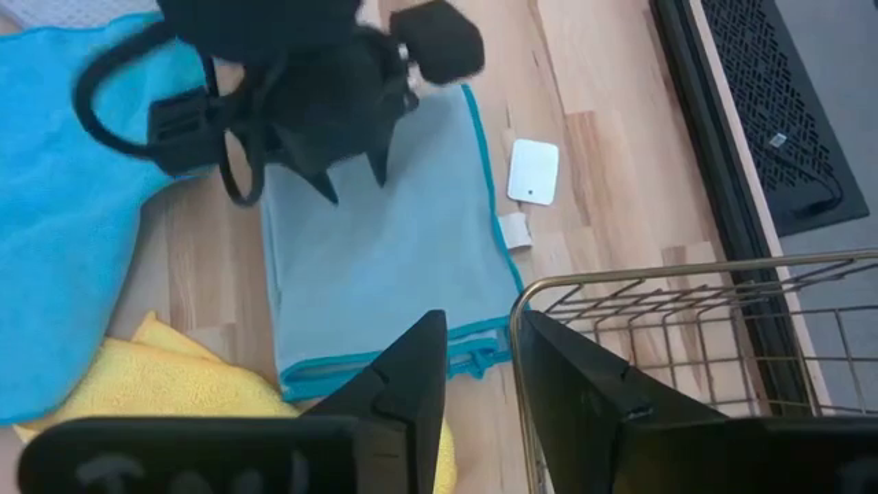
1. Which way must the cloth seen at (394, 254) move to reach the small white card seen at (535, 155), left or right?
right
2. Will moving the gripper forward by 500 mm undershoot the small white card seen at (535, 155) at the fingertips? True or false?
False
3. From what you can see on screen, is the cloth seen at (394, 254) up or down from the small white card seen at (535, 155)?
down
